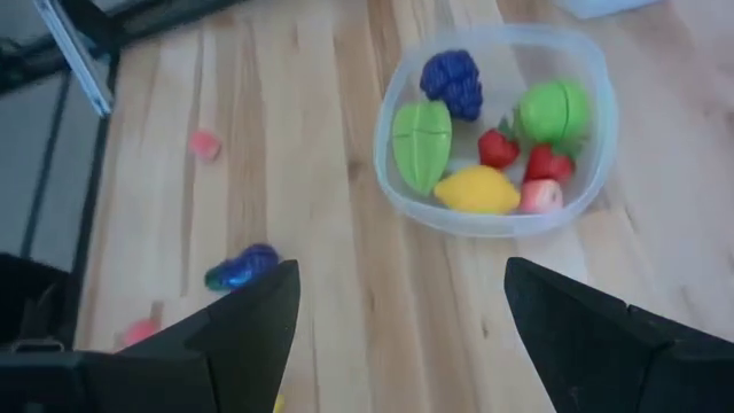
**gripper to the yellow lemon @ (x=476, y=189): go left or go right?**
right

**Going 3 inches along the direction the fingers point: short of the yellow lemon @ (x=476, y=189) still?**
Yes.

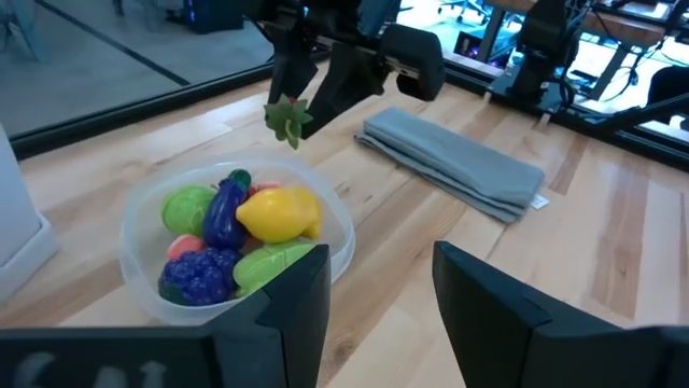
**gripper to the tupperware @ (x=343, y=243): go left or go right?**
left

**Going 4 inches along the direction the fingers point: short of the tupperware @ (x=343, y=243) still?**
Yes.

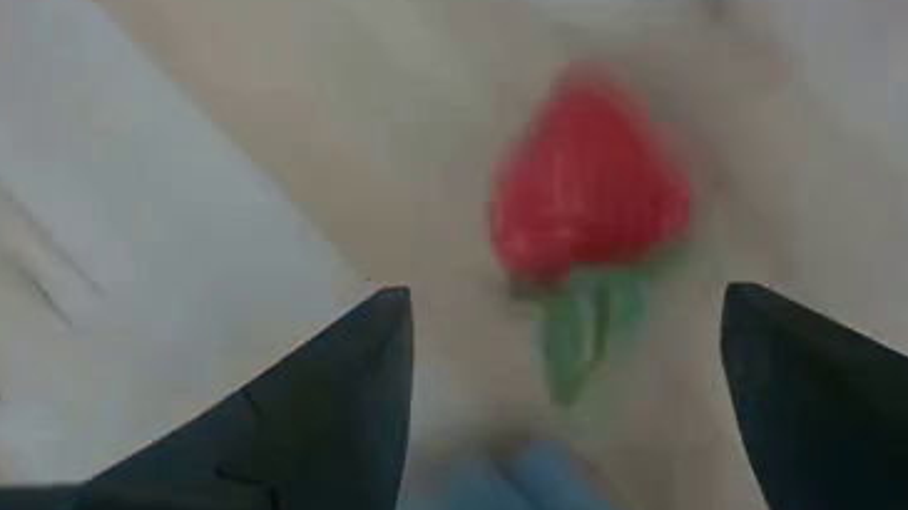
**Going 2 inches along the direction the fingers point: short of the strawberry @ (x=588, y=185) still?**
No.

